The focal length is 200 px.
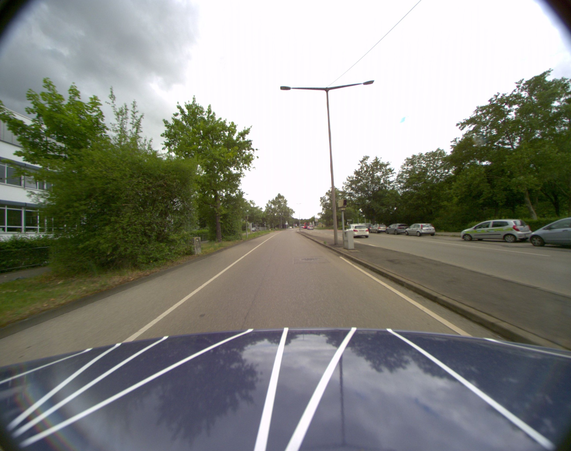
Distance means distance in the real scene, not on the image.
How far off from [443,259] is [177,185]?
11879 millimetres

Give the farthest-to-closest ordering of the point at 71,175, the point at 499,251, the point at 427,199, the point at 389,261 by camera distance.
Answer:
1. the point at 427,199
2. the point at 499,251
3. the point at 389,261
4. the point at 71,175

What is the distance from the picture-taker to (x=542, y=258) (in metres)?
8.71

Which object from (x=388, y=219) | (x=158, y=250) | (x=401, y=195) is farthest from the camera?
(x=388, y=219)

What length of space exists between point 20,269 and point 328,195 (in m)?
77.9

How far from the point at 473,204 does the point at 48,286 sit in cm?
4387

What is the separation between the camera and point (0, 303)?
4448 mm

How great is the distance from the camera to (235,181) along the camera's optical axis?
22.0m

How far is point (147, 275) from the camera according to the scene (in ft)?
22.0

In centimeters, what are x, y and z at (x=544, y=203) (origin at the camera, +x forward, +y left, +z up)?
(4025, -5177, 482)

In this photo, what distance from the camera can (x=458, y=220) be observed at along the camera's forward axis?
31.3 m

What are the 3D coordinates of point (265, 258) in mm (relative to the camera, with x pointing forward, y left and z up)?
(10517, 1108, -1625)

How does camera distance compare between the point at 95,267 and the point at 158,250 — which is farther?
the point at 158,250

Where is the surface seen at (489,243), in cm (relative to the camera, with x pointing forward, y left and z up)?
(1504, -1522, -116)

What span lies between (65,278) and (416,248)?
17.2m

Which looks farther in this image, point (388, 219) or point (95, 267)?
point (388, 219)

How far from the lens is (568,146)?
2259 cm

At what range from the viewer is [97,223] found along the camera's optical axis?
5.93 m

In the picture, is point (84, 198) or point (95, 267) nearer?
point (84, 198)

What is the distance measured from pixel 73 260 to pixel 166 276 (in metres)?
2.50

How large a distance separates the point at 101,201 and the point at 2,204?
71.1 ft

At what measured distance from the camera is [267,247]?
52.2 feet

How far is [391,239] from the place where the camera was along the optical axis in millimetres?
20294
